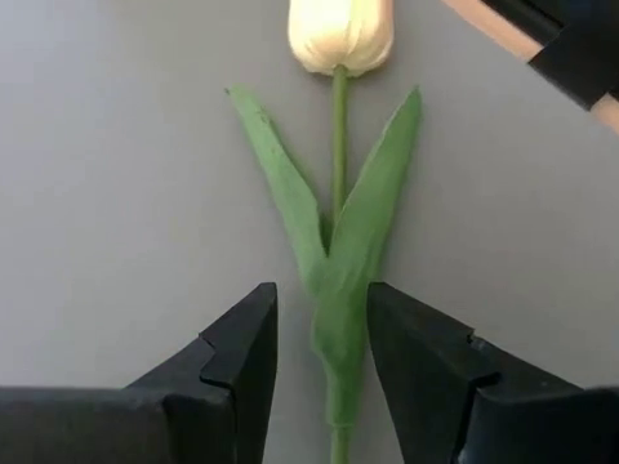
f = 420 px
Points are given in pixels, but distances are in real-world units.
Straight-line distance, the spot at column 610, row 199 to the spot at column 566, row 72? around 4.6cm
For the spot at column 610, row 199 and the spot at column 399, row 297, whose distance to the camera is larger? the spot at column 610, row 199
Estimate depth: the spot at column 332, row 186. around 13.2cm
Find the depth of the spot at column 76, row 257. around 12.6cm
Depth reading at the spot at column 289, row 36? around 13.9cm
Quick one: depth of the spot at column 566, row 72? around 14.6cm
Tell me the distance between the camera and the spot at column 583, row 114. around 14.2cm
